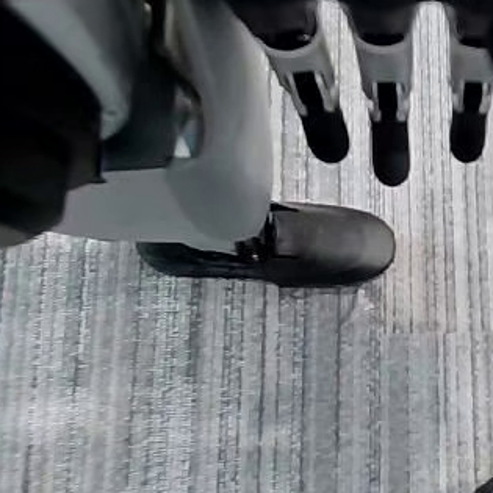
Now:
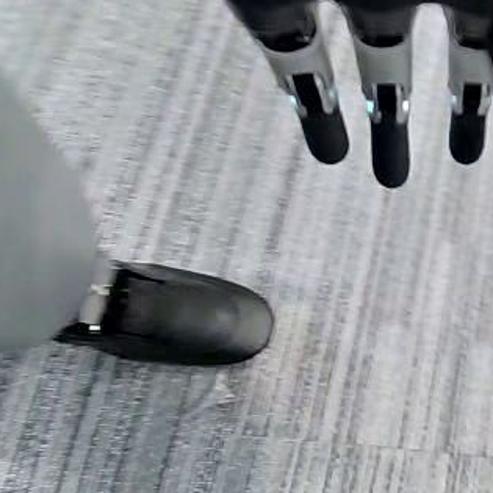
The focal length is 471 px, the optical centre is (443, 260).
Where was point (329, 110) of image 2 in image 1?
on the gripper
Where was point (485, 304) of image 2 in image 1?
out of view
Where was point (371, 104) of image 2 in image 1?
on the gripper
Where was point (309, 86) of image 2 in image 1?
on the gripper
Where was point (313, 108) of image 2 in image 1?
on the gripper
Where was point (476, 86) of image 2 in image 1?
on the gripper
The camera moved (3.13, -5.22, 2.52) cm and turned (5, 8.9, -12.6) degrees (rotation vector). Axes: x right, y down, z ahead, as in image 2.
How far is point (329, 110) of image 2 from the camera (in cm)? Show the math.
In image 1: it moves with the camera, so can't triangulate
Depth by eye ~ 15.0 cm
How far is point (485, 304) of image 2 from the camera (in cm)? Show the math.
In image 1: out of view, so can't triangulate
Depth by eye ~ 47.6 cm
